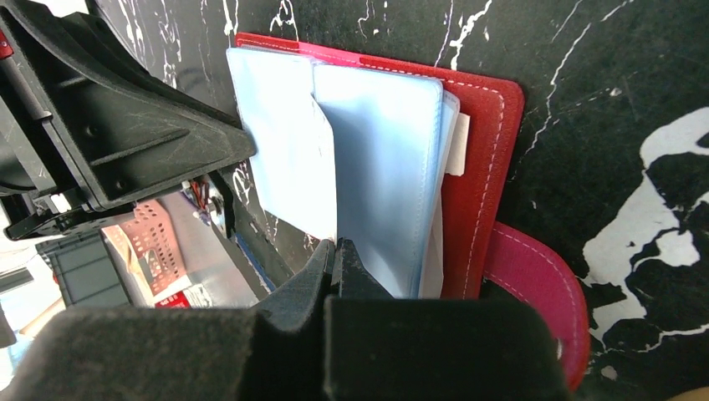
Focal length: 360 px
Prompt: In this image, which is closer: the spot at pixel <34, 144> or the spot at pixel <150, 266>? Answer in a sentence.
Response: Of the spot at pixel <34, 144> and the spot at pixel <150, 266>, the one in front from the camera's view is the spot at pixel <34, 144>.

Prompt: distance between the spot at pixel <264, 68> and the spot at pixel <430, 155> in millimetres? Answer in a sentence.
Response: The distance separating the spot at pixel <264, 68> and the spot at pixel <430, 155> is roughly 97 millimetres.

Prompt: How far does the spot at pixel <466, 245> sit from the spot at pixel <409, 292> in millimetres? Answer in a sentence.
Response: The spot at pixel <409, 292> and the spot at pixel <466, 245> are 33 millimetres apart.

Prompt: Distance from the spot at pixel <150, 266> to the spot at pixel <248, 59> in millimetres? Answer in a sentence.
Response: Measured in 3D, the distance from the spot at pixel <248, 59> to the spot at pixel <150, 266> is 672 millimetres.

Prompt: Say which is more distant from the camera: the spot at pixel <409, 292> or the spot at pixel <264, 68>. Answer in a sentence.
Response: Of the spot at pixel <409, 292> and the spot at pixel <264, 68>, the more distant from the viewpoint is the spot at pixel <264, 68>.

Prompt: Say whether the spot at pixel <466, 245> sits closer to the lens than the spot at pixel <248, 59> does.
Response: Yep.

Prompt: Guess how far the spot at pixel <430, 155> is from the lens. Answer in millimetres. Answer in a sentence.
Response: In this image, the depth of the spot at pixel <430, 155> is roughly 108 millimetres.

